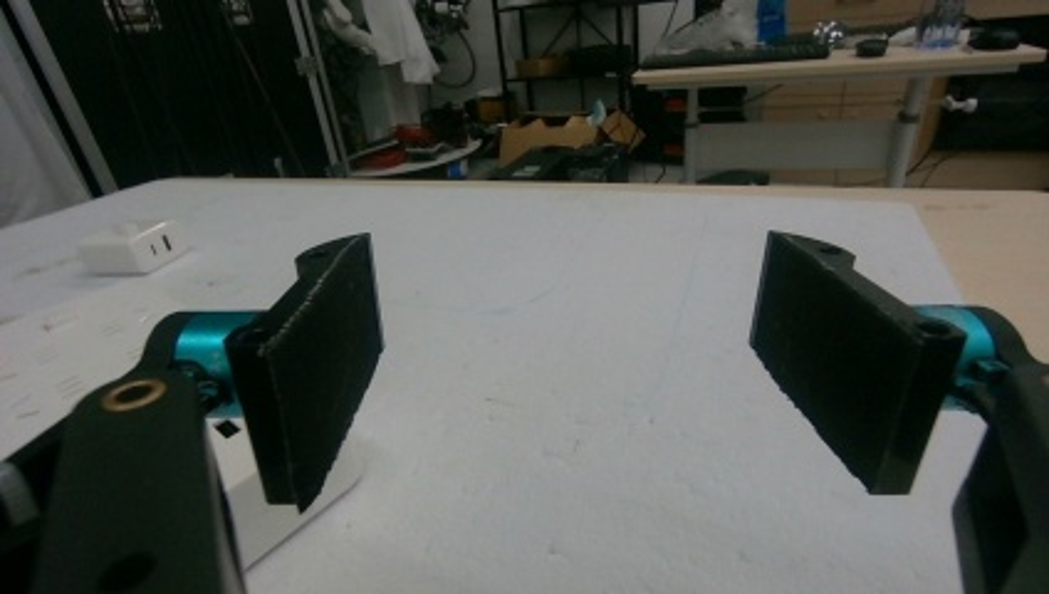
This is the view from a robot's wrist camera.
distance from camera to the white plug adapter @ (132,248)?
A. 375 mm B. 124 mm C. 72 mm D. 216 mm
A
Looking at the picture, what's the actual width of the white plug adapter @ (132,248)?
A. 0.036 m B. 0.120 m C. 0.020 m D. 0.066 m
A
